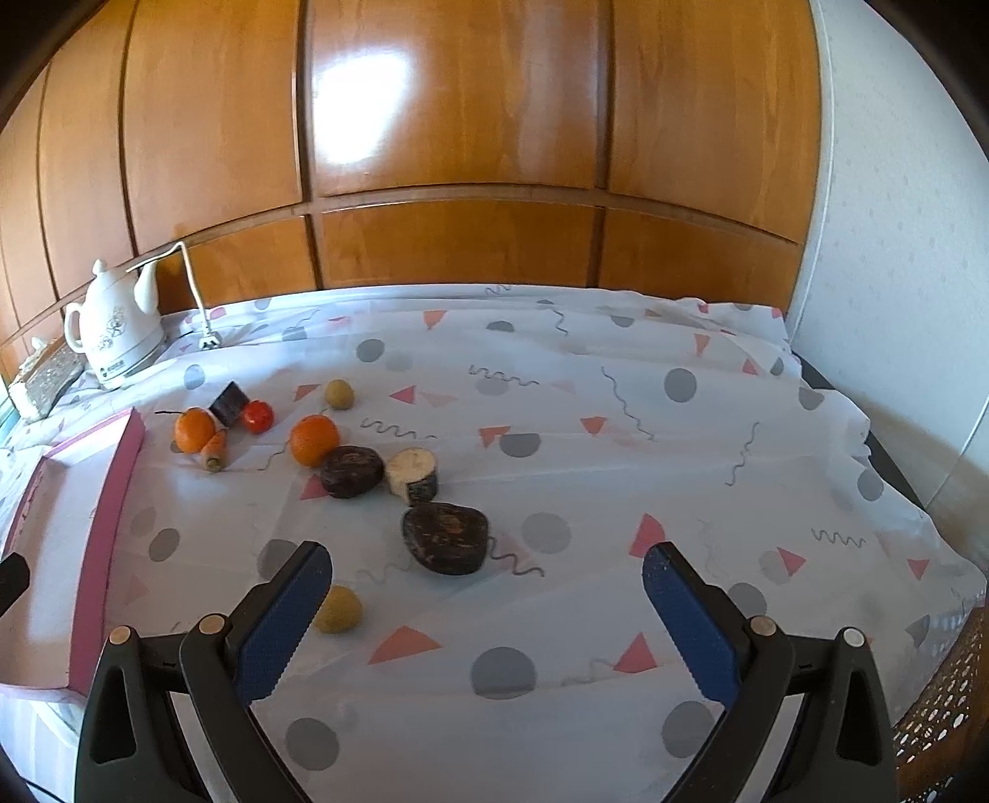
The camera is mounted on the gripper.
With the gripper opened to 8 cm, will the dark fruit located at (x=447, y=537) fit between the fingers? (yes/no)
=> Yes.
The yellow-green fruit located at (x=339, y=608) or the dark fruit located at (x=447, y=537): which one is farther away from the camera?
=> The farther one is the dark fruit.
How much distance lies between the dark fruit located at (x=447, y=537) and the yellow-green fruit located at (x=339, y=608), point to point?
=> Estimated: 6.7 cm.
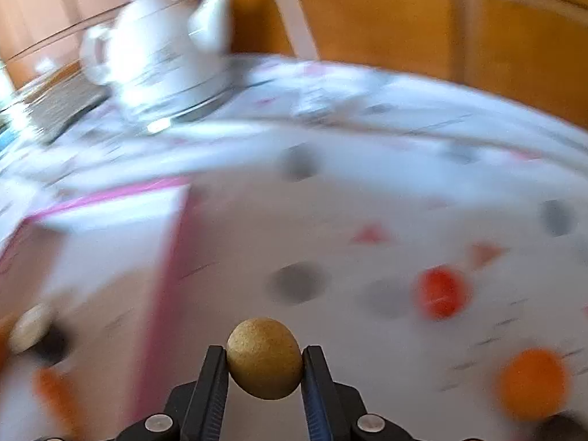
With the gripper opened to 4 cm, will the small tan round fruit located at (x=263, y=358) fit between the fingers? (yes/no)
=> Yes.
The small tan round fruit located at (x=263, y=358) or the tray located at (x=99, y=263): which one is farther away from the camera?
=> The farther one is the tray.
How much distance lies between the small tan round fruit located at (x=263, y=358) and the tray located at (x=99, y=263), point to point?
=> Estimated: 21.2 cm.
